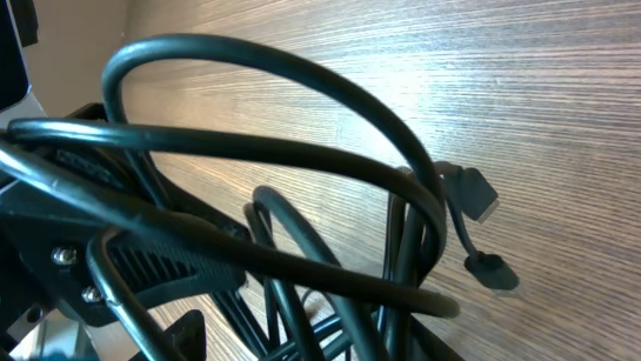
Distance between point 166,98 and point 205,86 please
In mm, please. Around 117 millimeters
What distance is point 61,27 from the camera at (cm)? Around 66.5 centimeters
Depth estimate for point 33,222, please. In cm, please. Around 11.2 centimeters
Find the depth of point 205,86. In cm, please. Around 48.2 centimeters
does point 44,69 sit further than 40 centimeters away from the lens Yes
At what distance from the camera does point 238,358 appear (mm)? Around 384 millimeters
